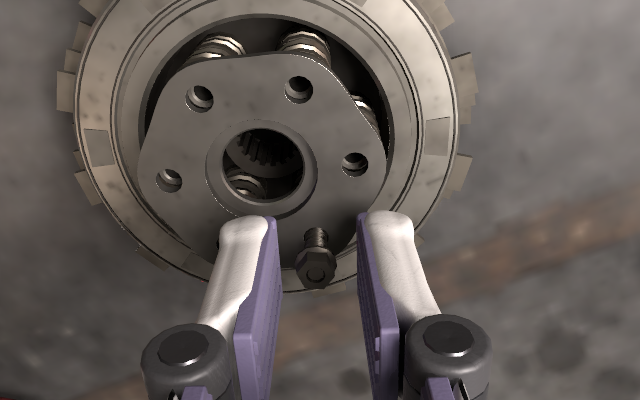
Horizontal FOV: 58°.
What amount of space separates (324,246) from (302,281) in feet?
0.040

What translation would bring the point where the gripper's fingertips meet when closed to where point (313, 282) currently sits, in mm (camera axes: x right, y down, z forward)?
(-1, -1, 6)

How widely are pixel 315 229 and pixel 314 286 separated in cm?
1.8

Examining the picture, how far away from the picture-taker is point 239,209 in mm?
154

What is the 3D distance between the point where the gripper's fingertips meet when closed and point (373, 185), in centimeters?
3.1

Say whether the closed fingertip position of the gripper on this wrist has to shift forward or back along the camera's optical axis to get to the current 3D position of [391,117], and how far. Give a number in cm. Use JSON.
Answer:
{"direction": "forward", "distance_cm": 2.3}

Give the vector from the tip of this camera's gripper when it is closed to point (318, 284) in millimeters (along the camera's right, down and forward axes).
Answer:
(0, 0, 6)

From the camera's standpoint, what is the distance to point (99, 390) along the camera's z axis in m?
0.244

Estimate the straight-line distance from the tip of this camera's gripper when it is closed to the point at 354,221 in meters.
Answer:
0.025

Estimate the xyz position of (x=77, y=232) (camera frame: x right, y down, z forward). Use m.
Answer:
(-0.087, 0.012, 0.208)

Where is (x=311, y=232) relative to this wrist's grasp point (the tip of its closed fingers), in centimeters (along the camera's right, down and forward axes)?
(-0.2, -1.2, 1.7)

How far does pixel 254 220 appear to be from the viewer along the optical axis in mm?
138

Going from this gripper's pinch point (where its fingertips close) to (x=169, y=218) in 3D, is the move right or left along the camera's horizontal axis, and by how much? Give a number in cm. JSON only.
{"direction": "left", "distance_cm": 3.9}

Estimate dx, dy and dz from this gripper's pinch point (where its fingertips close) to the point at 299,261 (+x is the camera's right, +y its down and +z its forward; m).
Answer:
(-0.005, -0.006, 0.008)

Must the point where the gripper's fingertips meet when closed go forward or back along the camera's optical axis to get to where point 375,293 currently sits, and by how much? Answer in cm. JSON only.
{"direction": "back", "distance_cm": 2.2}

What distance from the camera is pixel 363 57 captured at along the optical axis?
0.492 ft

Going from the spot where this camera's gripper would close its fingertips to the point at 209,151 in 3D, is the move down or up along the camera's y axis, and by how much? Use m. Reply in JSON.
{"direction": "up", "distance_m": 0.033}

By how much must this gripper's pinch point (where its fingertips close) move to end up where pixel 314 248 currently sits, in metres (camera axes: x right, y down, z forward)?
(-0.001, -0.009, 0.006)

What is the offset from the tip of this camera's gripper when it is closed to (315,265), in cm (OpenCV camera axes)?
(-0.1, -0.5, 0.3)
